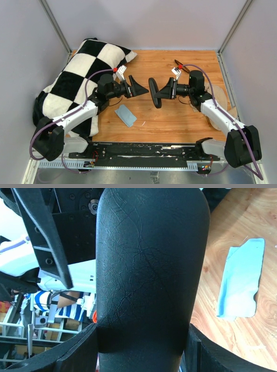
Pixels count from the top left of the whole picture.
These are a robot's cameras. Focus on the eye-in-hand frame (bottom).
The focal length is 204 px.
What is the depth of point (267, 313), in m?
0.31
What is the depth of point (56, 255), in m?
0.14
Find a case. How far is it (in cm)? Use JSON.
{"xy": [148, 282], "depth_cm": 10.6}
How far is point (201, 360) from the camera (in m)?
0.09
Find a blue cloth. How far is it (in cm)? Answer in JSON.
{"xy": [241, 280], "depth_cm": 36.3}
